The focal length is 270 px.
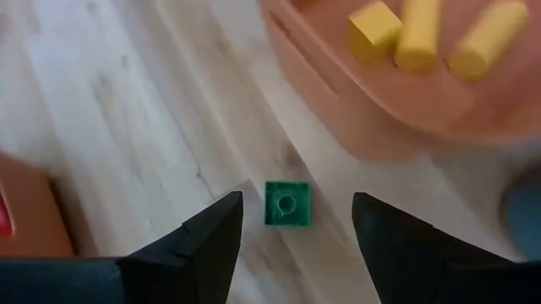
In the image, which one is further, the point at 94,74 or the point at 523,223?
the point at 94,74

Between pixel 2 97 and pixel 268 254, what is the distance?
283 mm

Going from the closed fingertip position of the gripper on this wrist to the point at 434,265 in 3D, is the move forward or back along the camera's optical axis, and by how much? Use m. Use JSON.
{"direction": "back", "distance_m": 0.052}

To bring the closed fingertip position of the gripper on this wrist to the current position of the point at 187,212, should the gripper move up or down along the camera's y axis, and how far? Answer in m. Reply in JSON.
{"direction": "down", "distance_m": 0.028}

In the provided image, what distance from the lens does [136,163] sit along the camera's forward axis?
23.1cm

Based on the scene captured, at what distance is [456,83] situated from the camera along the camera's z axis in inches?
9.09

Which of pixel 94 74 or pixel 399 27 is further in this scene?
pixel 94 74

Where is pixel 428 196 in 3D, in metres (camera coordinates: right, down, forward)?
(0.122, 0.033, 0.214)

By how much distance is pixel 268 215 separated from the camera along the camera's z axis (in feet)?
0.643

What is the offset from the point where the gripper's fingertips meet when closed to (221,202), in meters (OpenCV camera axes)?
(-0.028, -0.003, -0.016)

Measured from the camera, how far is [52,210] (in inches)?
8.10

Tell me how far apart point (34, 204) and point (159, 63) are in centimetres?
14.9

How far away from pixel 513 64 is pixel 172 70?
0.981ft

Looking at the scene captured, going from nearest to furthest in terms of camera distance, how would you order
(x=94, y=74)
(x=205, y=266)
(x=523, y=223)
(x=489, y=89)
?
(x=205, y=266), (x=523, y=223), (x=489, y=89), (x=94, y=74)

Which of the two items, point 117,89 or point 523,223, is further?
point 117,89

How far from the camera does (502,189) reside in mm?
212

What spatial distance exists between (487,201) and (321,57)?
17.6 cm

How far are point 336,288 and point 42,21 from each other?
1.212 ft

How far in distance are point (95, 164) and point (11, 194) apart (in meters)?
0.062

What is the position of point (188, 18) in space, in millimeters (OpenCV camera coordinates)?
(-82, -133, 265)

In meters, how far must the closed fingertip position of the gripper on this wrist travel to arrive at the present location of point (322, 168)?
0.118

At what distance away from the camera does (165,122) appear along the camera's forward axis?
239 millimetres

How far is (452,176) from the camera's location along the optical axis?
0.217 metres

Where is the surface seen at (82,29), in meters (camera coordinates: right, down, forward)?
(-0.189, -0.124, 0.267)

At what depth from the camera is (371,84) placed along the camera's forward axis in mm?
234

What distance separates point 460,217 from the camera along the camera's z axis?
20.9cm

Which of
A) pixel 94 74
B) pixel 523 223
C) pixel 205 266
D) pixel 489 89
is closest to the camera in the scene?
pixel 205 266
